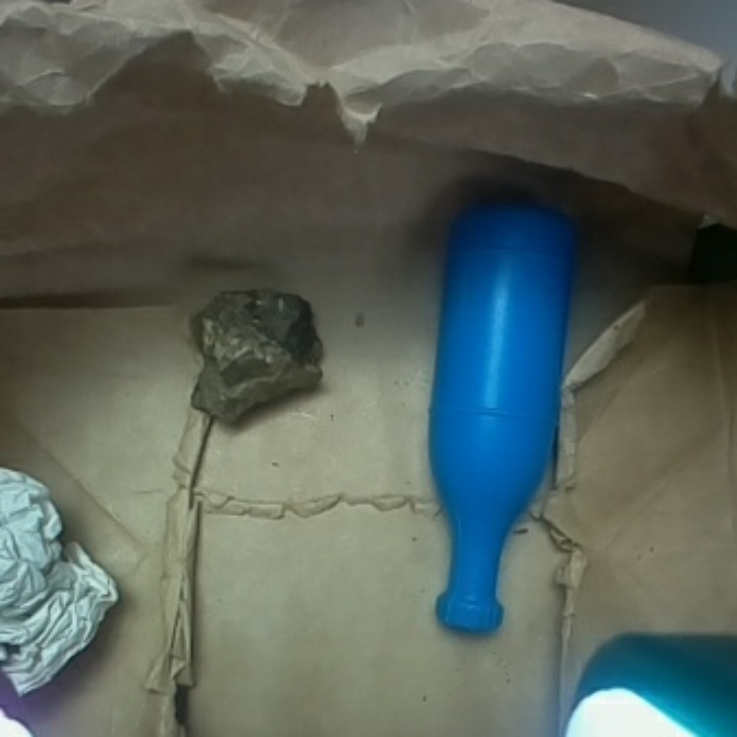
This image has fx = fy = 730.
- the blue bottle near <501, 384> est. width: 3.2 centimeters
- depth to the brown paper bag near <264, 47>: 11.4 centimeters
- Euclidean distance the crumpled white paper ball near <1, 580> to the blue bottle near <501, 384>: 13.2 centimeters
